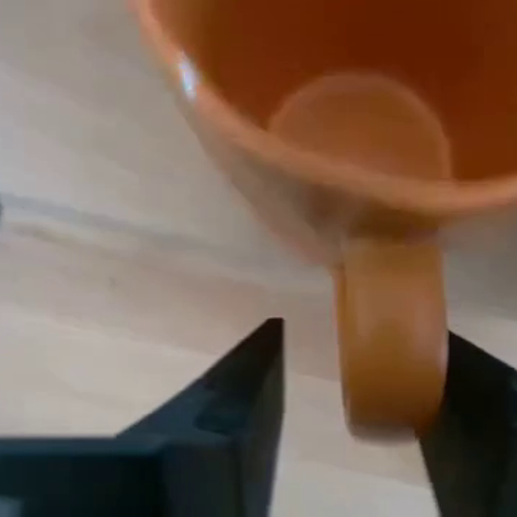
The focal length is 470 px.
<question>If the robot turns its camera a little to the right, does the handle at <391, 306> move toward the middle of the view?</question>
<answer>yes</answer>
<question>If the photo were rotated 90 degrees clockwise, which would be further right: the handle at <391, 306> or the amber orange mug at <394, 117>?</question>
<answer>the amber orange mug</answer>
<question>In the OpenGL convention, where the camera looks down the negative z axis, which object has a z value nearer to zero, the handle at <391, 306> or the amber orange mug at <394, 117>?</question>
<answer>the handle</answer>
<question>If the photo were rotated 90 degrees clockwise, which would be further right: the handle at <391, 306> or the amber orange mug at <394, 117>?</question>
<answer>the amber orange mug</answer>
